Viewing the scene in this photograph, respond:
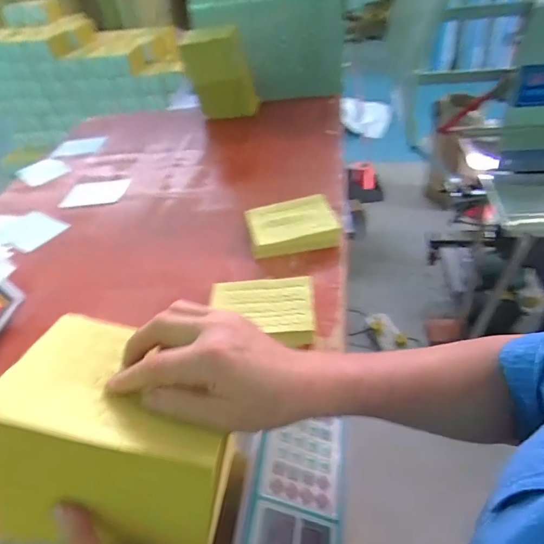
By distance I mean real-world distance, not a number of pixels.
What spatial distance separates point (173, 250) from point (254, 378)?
0.559m

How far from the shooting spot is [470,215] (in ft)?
5.964

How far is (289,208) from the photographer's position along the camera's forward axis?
0.873m

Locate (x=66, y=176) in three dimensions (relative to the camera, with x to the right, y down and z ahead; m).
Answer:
(-0.572, -0.267, 1.195)

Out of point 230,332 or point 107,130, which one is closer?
point 230,332

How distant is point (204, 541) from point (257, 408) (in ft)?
0.370

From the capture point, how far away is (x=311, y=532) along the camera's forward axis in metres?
0.416

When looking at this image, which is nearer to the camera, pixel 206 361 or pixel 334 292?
pixel 206 361

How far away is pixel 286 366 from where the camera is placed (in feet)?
1.004

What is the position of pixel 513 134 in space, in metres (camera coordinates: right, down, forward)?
(0.762, -0.432, 1.349)

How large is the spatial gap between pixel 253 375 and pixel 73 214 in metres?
0.881

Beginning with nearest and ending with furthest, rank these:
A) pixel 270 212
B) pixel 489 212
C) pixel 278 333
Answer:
1. pixel 278 333
2. pixel 270 212
3. pixel 489 212

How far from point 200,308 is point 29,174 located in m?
1.038

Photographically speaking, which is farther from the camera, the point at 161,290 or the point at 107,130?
the point at 107,130

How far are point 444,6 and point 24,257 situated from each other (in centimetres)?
160.7

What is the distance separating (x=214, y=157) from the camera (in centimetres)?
117.7

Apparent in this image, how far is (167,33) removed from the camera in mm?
2196

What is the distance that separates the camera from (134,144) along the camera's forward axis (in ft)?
4.750

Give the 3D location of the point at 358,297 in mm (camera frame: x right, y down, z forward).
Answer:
(412, 120, 2042)

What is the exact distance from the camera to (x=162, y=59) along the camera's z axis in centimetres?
245.9

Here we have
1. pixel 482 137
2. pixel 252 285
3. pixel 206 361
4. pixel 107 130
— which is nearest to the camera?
pixel 206 361

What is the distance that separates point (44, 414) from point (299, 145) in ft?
3.371

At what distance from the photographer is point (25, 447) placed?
0.292m
